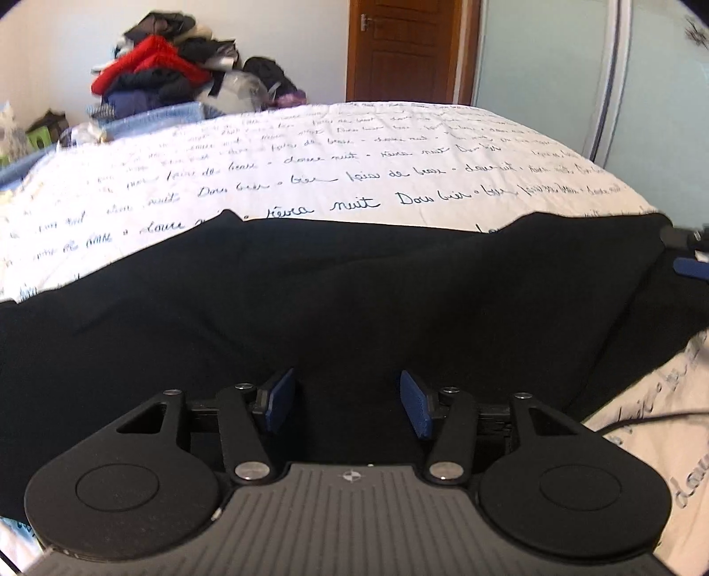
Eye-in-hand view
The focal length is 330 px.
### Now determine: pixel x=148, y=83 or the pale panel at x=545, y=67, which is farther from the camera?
Pixel x=148, y=83.

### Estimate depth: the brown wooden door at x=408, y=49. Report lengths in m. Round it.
~1.87 meters.

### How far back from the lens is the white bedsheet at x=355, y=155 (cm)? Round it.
~37 centimeters.

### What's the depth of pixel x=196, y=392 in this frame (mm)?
~141 millimeters.

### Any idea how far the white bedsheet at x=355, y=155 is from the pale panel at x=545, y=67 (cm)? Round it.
~98 centimeters.

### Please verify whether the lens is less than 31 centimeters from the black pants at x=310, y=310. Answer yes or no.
Yes.

